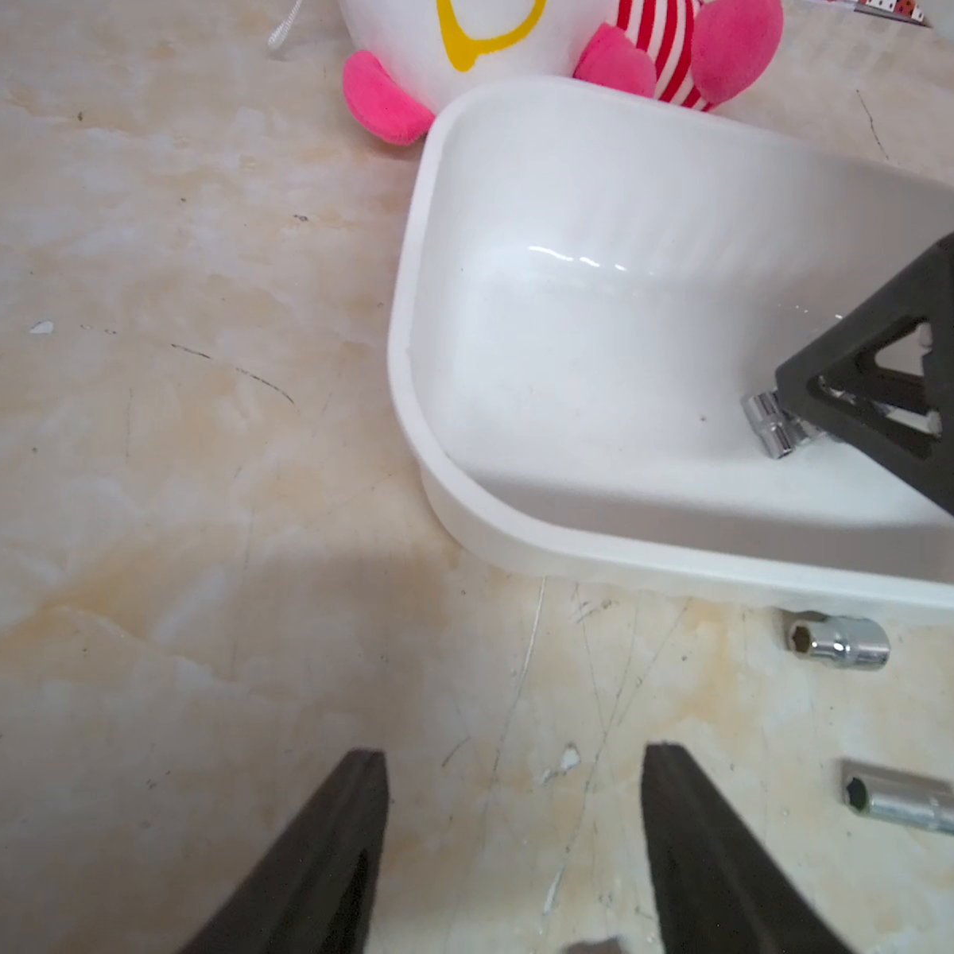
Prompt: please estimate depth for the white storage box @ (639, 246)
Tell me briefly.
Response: 238 millimeters, roughly.

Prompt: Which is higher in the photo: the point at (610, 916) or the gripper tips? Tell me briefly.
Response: In the photo, the gripper tips appear higher than the point at (610, 916).

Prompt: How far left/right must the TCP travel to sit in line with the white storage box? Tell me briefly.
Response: Maybe 57 millimeters right.

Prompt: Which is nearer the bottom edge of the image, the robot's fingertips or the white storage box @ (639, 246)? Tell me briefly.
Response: The robot's fingertips are nearer the bottom of the image than the white storage box @ (639, 246).

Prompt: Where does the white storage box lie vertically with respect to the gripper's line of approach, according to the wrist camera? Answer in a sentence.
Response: That's 64 millimeters up, gripper frame.

